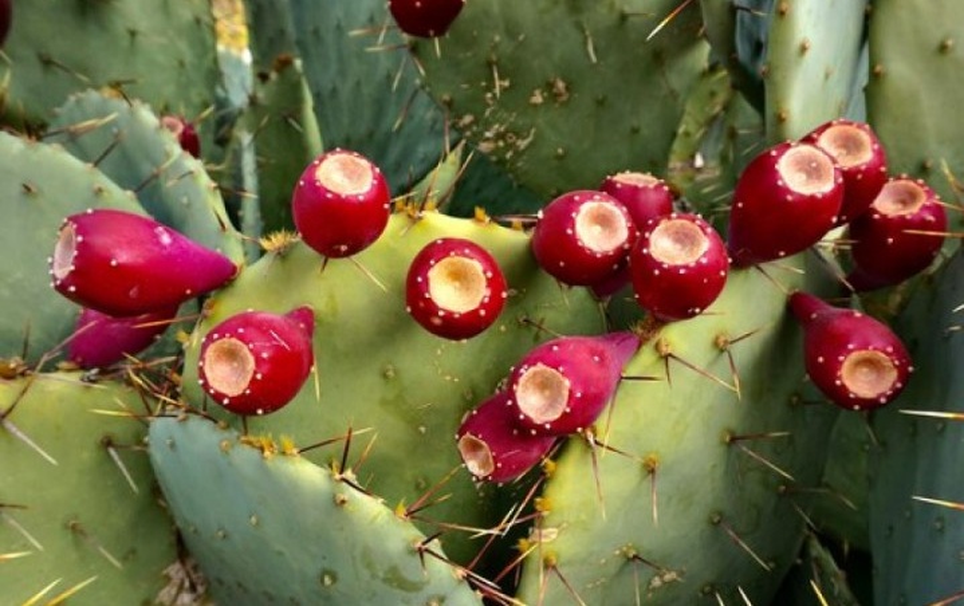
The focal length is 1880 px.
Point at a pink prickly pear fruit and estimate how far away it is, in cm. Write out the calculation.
Location: (132, 263)
Endpoints: (54, 255), (233, 275)
Span in the image = √((233 - 54)² + (275 - 255)²) = 180 px
Physical span ≈ 6.1 cm
Distance = focal length · physical span / span in the image = 1880 · 6.1 / 180 = 63.7 cm
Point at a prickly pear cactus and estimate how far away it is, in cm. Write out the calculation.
Location: (397, 361)
Endpoints: (188, 349), (598, 329)
Span in the image = √((598 - 188)² + (349 - 329)²) = 410 px
Physical span ≈ 15.4 cm
Distance = focal length · physical span / span in the image = 1880 · 15.4 / 410 = 70.6 cm
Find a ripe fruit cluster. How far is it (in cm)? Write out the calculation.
Location: (837, 200)
Endpoints: (735, 189), (944, 227)
Span in the image = √((944 - 735)² + (227 - 189)²) = 212 px
Physical span ≈ 7.6 cm
Distance = focal length · physical span / span in the image = 1880 · 7.6 / 212 = 67.4 cm
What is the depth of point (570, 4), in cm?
86.0
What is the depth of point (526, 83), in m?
0.88
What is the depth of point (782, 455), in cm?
72.0
